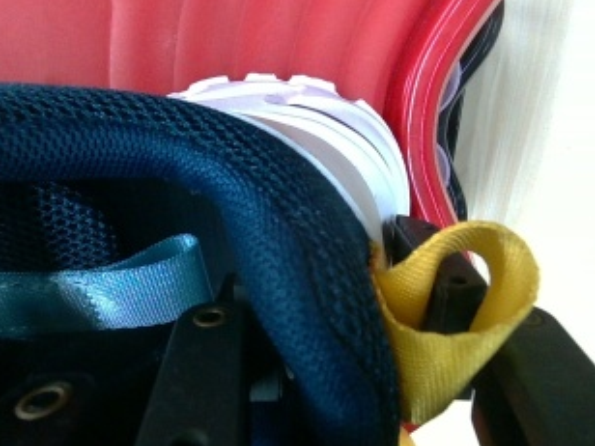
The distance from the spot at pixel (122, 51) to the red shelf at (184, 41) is 0.8 inches.
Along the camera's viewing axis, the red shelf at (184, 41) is 5.5 inches out.
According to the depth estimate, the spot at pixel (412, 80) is 5.7 inches from the camera.
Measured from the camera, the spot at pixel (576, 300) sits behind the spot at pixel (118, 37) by 11.5 inches.
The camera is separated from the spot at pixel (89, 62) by 5.3 inches.
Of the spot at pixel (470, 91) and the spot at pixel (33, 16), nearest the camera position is the spot at pixel (33, 16).
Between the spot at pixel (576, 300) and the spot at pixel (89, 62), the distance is 18.8 inches.
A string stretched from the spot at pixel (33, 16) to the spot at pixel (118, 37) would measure 1.0 inches.
